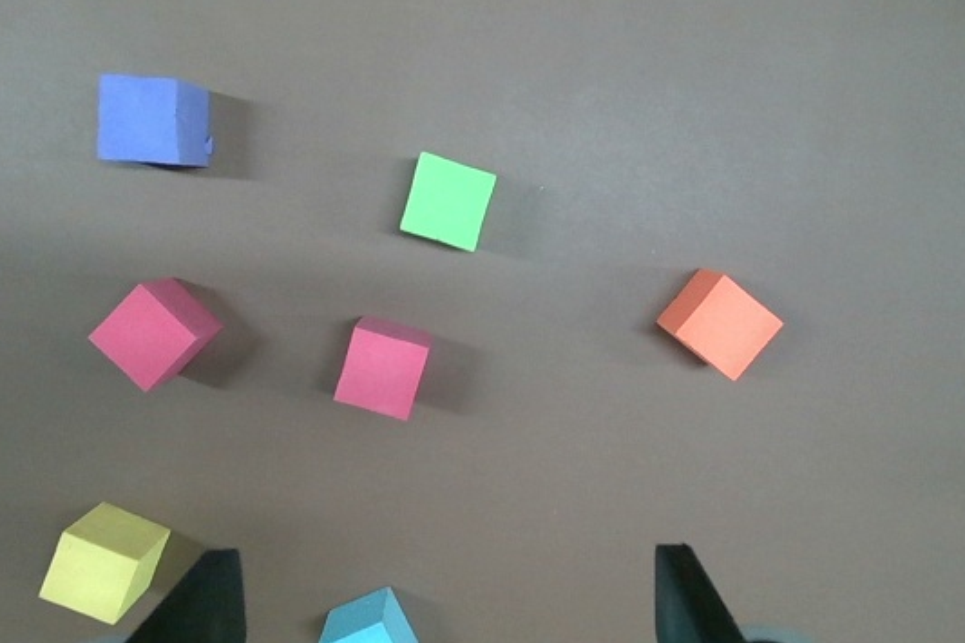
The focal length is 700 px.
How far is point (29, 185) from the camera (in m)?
0.57
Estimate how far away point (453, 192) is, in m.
0.52
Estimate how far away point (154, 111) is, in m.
0.50
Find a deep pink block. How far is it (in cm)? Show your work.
Position in the image: (152, 334)
Edge pixels: (120, 369), (191, 294)
Span in the image = sqrt((191 - 120)^2 + (369 - 294)^2) = 103 px
Physical span ≈ 7.9 cm
Depth = focal length * physical span / span in the image = 700 * 7.9 / 103 = 53.7 cm
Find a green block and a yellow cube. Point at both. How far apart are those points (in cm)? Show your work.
Green block: at (449, 196), depth ≈ 51.6 cm
Yellow cube: at (107, 555), depth ≈ 54.5 cm
Offset in the image plane ≈ 38.7 cm
Depth offset = 54.5 - 51.6 = 2.9 cm
Straight-line distance = sqrt(offset in the image plane^2 + depth offset^2) = sqrt(38.7^2 + 2.9^2) = 38.8 cm
